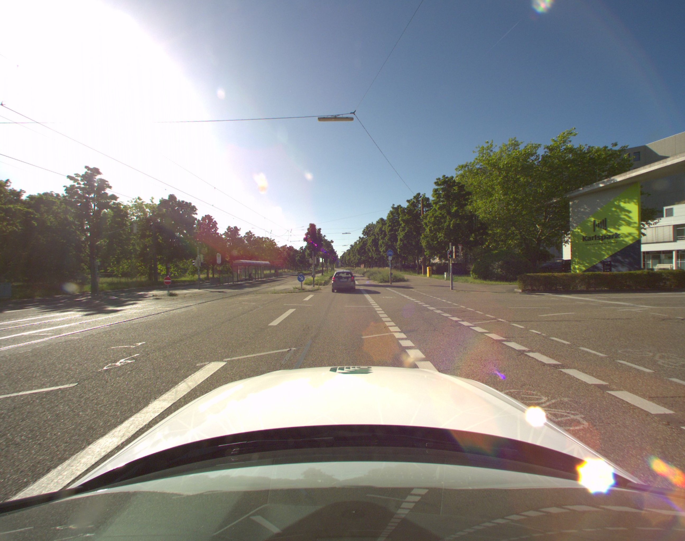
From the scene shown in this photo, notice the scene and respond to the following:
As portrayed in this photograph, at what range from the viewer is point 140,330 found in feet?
23.7

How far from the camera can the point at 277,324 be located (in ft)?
24.5

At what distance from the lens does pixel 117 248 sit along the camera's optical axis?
99.0ft

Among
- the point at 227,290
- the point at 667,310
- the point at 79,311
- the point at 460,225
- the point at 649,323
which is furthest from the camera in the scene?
the point at 460,225

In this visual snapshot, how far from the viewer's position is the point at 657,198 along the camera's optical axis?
64313 mm

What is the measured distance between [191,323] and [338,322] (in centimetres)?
465

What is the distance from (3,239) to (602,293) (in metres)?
47.6

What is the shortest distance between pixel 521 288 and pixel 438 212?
12852mm

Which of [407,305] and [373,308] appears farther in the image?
[407,305]

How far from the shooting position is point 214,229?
5341 cm

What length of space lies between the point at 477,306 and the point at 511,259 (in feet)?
48.3

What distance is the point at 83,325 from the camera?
8124 mm

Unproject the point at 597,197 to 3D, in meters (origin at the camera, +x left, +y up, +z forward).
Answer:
(-22.25, 6.27, 22.77)

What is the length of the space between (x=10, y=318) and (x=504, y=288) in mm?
25093

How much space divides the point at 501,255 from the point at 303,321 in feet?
76.0

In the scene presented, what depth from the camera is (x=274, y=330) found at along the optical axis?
6.73 metres

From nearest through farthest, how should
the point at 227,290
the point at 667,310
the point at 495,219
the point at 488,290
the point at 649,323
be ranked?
the point at 649,323
the point at 667,310
the point at 488,290
the point at 227,290
the point at 495,219

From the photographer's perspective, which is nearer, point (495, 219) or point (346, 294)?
point (346, 294)

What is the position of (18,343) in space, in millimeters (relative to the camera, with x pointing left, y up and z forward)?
(7749, -1742, 6040)

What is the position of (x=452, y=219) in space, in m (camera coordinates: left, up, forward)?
(-10.40, 4.80, 25.45)

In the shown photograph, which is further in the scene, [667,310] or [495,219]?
[495,219]

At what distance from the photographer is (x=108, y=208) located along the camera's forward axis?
2839 cm

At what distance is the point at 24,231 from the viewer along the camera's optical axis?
21.5 m
